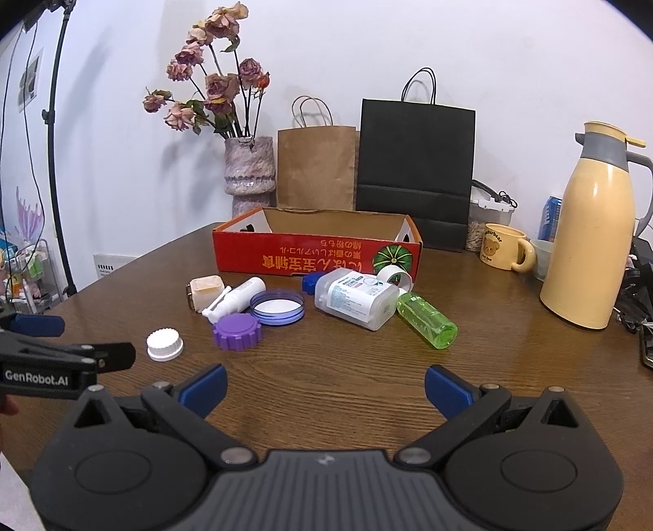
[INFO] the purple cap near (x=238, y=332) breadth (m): 0.052
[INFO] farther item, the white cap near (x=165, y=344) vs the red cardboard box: red cardboard box
